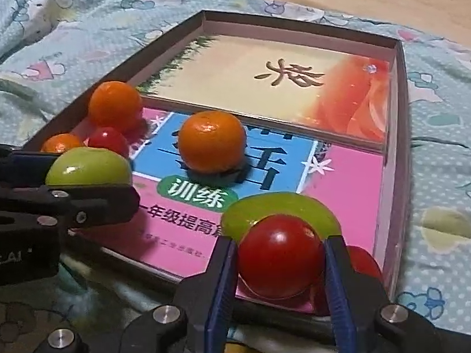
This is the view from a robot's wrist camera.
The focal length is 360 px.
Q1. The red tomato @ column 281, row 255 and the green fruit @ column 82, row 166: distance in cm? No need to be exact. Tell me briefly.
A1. Roughly 11 cm in a straight line.

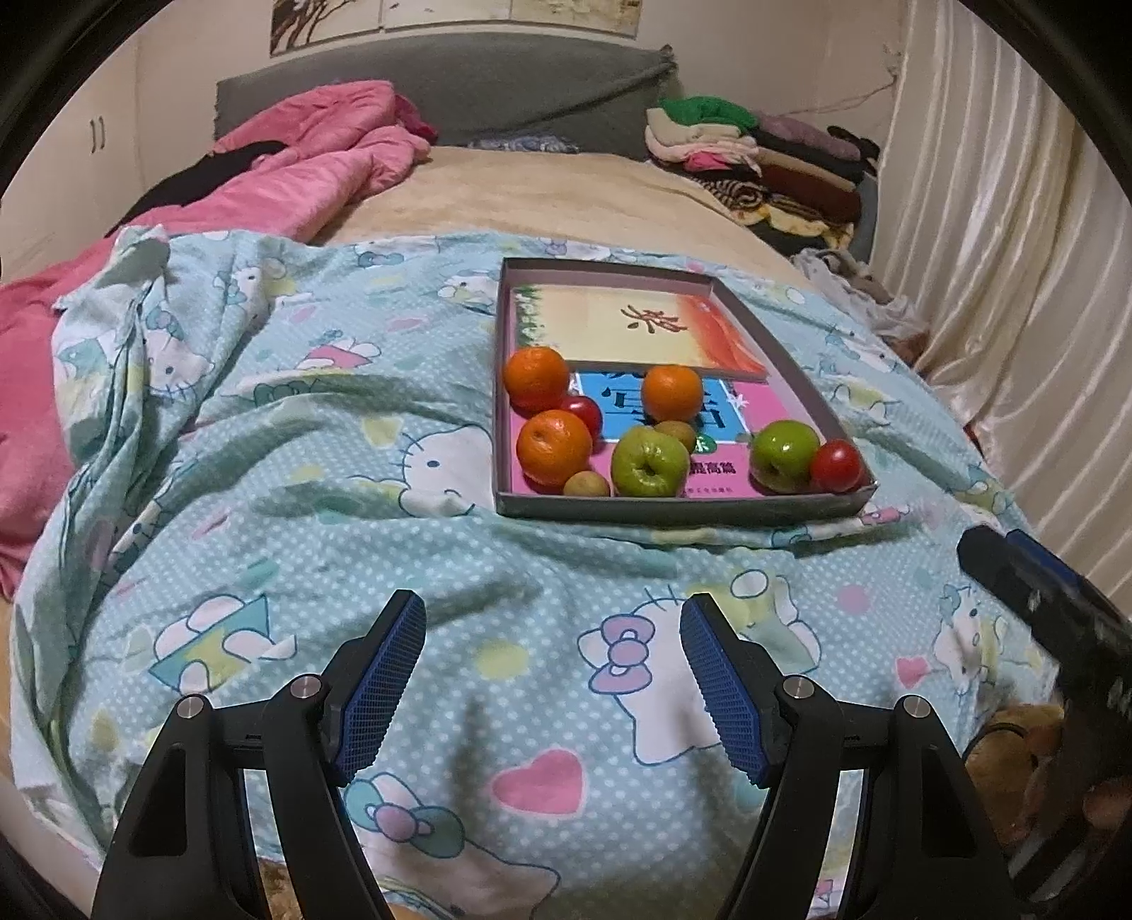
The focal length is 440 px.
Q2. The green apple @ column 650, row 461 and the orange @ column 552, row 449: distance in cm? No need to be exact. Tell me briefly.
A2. Roughly 5 cm in a straight line.

